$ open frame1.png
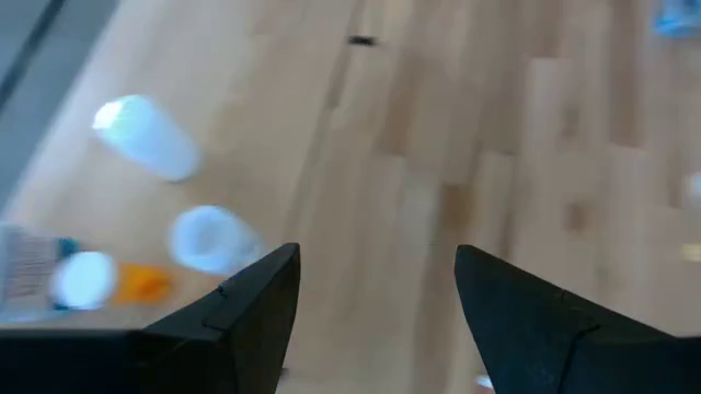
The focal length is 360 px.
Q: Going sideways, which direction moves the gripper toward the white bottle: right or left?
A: left
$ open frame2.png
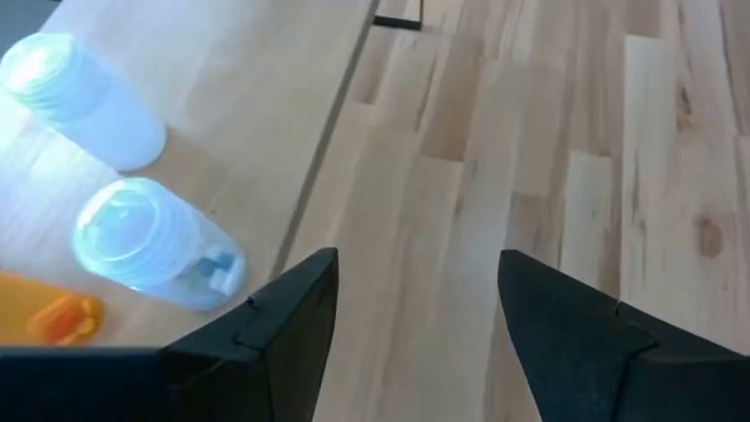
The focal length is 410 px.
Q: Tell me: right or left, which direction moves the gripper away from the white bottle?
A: right
